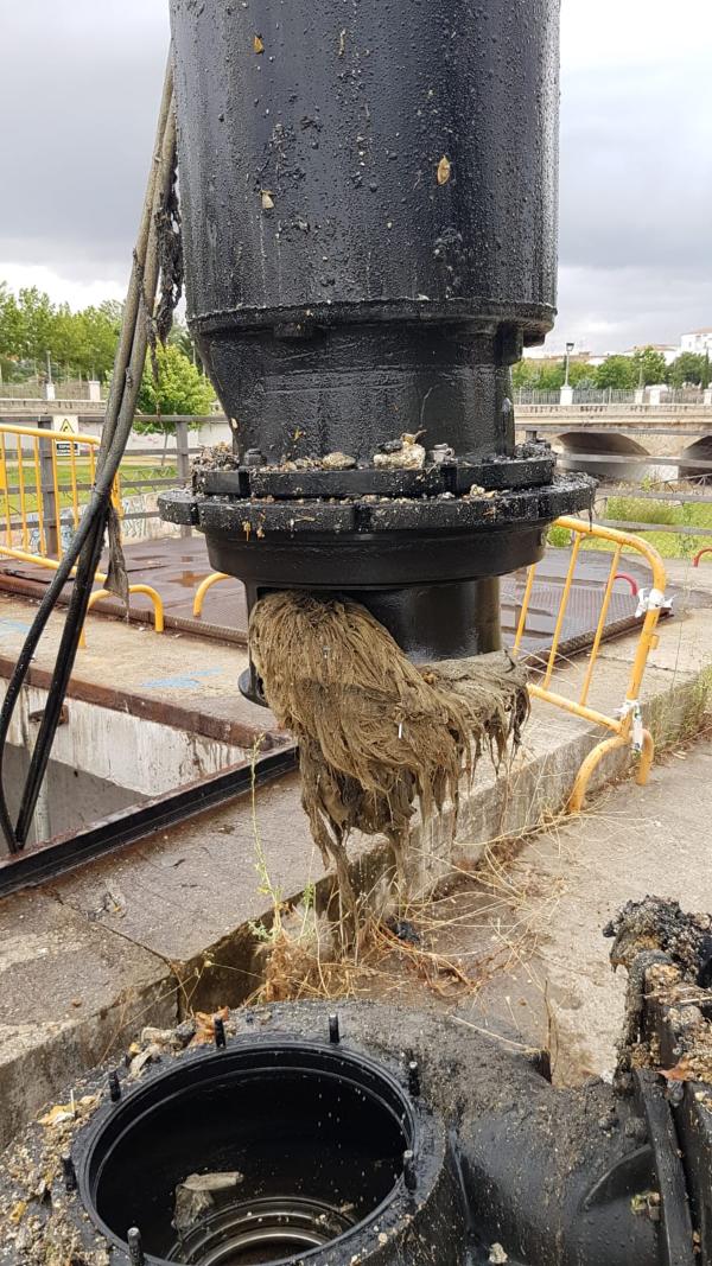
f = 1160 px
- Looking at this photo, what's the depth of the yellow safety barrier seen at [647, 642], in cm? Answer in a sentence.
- Measured from the camera, the yellow safety barrier seen at [647, 642] is 392.5 centimetres away.
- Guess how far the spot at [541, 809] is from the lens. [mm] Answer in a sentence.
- From the lens, the spot at [541, 809] is about 3823 millimetres away.
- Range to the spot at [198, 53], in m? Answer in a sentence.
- The estimated depth of the spot at [198, 53] from the camera is 3.203 metres.
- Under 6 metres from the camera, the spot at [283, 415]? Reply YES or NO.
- YES
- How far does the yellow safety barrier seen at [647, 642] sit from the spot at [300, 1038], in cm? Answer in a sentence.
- The straight-line distance between the spot at [300, 1038] and the yellow safety barrier seen at [647, 642] is 171.7 centimetres.
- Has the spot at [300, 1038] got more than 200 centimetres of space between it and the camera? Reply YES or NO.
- YES
